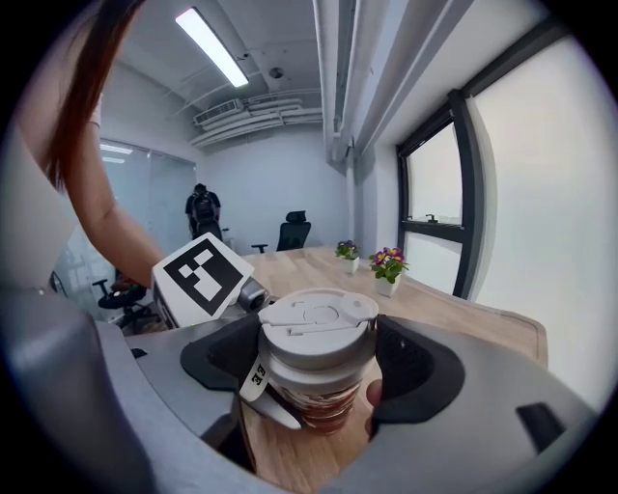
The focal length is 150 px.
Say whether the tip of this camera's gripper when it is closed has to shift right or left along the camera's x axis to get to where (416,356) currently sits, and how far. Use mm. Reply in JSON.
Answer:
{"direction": "right", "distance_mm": 49}

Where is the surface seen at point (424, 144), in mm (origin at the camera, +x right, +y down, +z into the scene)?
(939, -878, 929)

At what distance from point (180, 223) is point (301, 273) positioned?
317.3 centimetres

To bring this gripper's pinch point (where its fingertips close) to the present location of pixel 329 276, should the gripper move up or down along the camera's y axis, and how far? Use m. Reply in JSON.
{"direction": "down", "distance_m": 0.082}

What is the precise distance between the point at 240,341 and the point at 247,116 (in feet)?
10.63

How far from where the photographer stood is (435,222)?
0.99 m

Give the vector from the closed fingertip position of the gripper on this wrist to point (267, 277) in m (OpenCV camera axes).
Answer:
(-0.213, 0.094, 0.544)

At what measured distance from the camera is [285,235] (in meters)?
2.17

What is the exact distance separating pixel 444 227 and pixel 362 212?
1.40 m

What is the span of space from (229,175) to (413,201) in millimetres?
3308

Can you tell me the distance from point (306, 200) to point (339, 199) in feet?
2.00

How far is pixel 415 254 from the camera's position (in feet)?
4.31

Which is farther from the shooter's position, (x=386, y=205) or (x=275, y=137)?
(x=275, y=137)

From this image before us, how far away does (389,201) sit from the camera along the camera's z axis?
1.47m

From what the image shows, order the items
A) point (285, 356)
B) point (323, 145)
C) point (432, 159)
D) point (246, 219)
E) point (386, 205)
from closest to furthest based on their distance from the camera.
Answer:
1. point (285, 356)
2. point (432, 159)
3. point (386, 205)
4. point (323, 145)
5. point (246, 219)

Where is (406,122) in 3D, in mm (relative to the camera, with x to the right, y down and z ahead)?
(752, -1030, 873)

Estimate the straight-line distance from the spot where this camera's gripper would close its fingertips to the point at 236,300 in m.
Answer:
0.07

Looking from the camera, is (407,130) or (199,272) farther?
(407,130)

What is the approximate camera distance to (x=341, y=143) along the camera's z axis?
1752mm

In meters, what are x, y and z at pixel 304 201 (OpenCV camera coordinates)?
(-0.201, -0.838, 2.660)

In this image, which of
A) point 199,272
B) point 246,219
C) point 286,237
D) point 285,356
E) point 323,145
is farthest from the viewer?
point 246,219

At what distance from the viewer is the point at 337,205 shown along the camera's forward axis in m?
2.64

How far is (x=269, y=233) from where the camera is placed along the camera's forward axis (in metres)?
2.82

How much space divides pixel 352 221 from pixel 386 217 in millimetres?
724

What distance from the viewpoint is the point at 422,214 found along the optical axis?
118.5 centimetres

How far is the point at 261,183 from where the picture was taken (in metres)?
2.65
